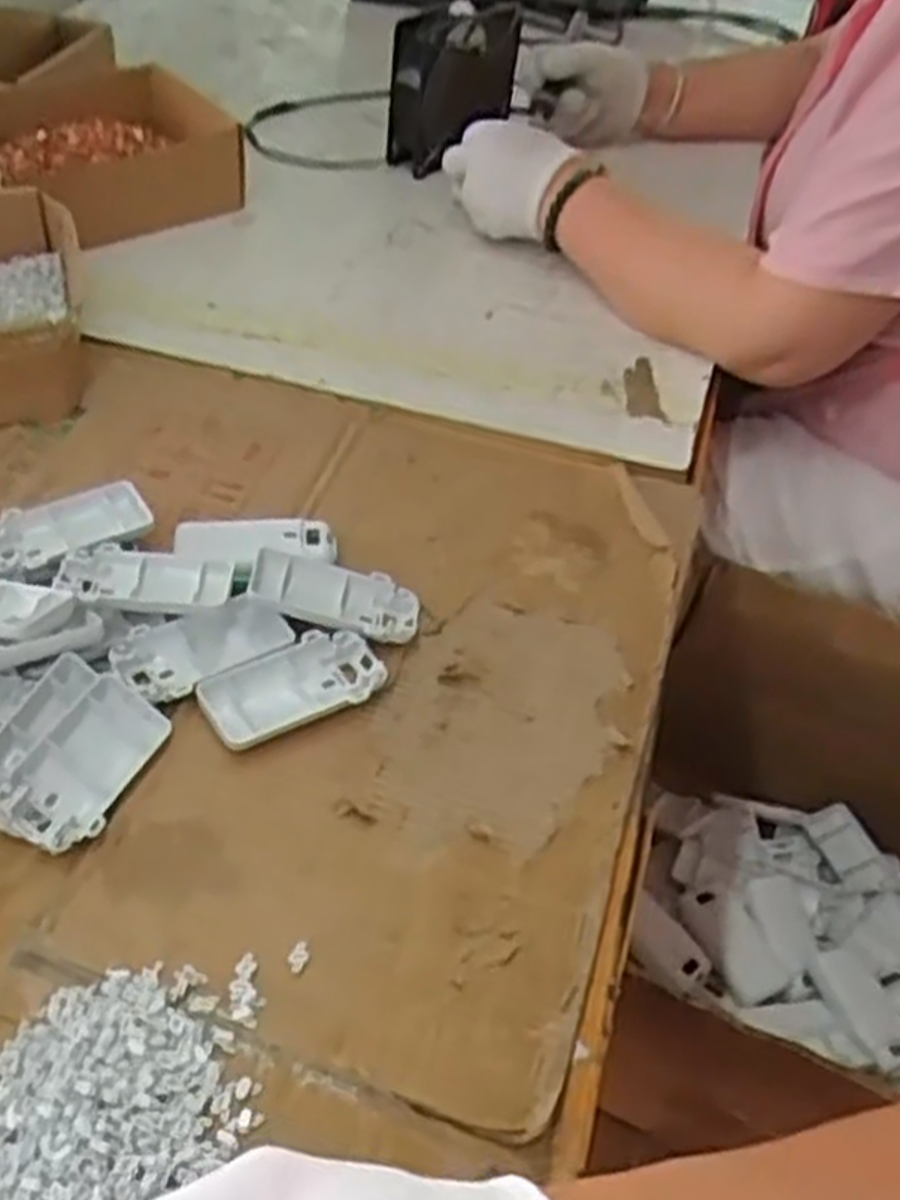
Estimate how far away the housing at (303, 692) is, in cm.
58.6
